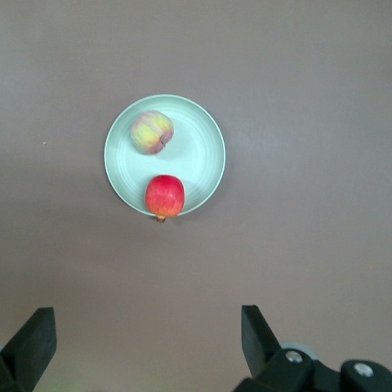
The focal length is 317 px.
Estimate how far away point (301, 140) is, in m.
0.596
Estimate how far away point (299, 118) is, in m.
0.591
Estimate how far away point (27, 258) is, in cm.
64.6
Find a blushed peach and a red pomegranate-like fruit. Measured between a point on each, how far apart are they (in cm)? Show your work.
Blushed peach: pixel (152, 131), depth ~ 53.8 cm
Red pomegranate-like fruit: pixel (165, 196), depth ~ 54.9 cm
Offset across the image ~ 11.2 cm
Depth offset = 54.9 - 53.8 = 1.1 cm
Straight-line distance = sqrt(offset across the image**2 + depth offset**2) = sqrt(11.2**2 + 1.1**2) = 11.3 cm
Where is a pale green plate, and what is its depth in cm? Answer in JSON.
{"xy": [206, 151], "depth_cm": 60.0}
